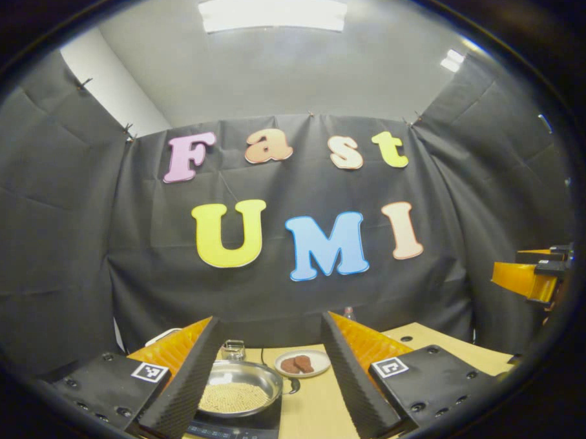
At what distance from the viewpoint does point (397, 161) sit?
113.5 centimetres

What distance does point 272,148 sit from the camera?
105.3 centimetres

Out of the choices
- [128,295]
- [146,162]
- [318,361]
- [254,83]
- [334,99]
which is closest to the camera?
[318,361]

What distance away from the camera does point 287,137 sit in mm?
1087

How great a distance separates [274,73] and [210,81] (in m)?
0.801

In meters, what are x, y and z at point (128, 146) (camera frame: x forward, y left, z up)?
(0.964, 1.065, 0.577)

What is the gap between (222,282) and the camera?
818 mm

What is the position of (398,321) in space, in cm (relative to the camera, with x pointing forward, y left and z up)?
(81.9, -55.6, -56.1)

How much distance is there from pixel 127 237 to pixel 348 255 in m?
1.105

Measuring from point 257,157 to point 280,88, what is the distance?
187.5cm

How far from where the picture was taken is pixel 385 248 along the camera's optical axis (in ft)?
3.106

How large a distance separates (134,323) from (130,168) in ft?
3.319

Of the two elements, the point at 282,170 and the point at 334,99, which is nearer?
the point at 282,170

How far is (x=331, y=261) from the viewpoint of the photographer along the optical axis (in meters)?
0.911

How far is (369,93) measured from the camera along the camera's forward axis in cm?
206.1

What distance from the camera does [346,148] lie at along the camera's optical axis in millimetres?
1114

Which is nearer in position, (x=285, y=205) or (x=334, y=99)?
(x=285, y=205)
